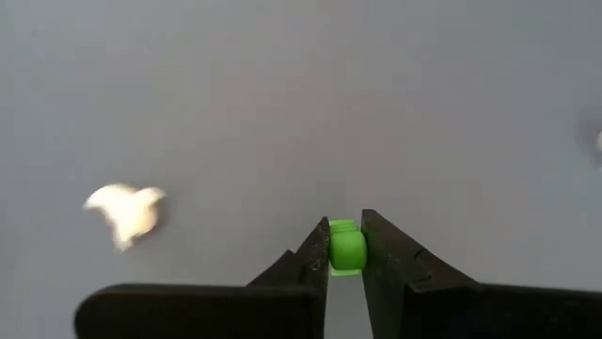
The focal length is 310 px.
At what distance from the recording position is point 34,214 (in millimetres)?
125

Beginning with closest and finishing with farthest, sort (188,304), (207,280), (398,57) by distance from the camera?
(188,304) < (207,280) < (398,57)

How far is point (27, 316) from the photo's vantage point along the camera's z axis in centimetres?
11.7

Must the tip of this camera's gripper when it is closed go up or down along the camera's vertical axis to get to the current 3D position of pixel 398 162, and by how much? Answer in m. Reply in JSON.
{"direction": "up", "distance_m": 0.023}

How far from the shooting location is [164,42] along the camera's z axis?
0.470ft

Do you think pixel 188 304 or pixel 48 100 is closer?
pixel 188 304

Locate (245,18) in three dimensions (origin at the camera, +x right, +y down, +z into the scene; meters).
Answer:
(-0.028, -0.075, 0.147)

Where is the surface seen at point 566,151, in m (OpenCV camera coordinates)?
(0.118, -0.010, 0.135)

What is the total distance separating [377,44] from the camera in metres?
0.145

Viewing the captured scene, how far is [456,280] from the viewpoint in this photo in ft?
0.197

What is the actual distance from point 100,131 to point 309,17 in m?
0.110

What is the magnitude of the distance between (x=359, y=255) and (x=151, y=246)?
0.087 m

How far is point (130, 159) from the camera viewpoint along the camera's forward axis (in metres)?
0.131

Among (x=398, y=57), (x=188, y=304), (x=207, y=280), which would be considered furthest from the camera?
(x=398, y=57)

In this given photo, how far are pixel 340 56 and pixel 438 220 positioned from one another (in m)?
0.086

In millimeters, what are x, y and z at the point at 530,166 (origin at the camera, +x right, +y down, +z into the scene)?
(100, -3, 134)

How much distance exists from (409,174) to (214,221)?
85 millimetres

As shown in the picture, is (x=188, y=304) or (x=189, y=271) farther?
(x=189, y=271)

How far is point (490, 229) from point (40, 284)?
184 mm

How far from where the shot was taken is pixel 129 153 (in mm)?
132

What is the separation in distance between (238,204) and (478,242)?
3.99 inches

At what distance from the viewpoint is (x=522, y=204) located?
0.130 m

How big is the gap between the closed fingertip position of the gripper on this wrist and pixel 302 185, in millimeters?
27

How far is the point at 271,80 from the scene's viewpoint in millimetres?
140

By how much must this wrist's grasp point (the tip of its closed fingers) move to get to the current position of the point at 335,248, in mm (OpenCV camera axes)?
(-1, 3, -21)

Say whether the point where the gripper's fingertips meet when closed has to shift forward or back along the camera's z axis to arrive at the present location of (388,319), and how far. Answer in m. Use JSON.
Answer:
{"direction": "back", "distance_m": 0.044}
